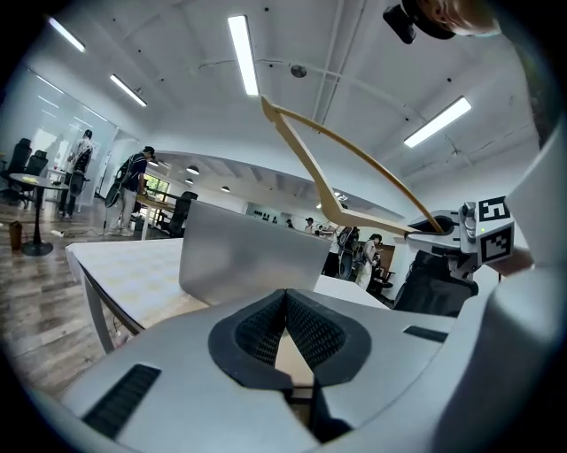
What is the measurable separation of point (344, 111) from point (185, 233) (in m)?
3.700

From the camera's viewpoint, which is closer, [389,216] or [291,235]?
[291,235]

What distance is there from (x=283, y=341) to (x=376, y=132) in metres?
4.149

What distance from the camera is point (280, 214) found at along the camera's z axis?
5.370m

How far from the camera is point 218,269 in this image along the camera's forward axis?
0.966 ft

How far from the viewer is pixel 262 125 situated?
3.152 metres

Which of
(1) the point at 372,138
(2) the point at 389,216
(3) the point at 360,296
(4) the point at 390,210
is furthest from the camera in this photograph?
(2) the point at 389,216

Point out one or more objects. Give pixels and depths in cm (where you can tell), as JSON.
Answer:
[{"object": "hanger", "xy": [306, 160]}, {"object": "container", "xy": [247, 257], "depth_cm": 29.4}]

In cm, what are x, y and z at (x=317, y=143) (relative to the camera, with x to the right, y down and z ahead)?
(90.1, -222.4, 322.6)

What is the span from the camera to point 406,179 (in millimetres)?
3289

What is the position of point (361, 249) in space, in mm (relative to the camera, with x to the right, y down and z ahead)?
(2211, 658, 3477)

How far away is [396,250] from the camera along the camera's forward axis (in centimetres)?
367.3

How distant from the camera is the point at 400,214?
11.092 feet

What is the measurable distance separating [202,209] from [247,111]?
434.1 centimetres

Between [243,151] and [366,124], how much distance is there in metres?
3.188

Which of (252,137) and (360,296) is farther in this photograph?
(252,137)

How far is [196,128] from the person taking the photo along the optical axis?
312.2 cm

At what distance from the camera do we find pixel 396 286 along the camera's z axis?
3293 millimetres
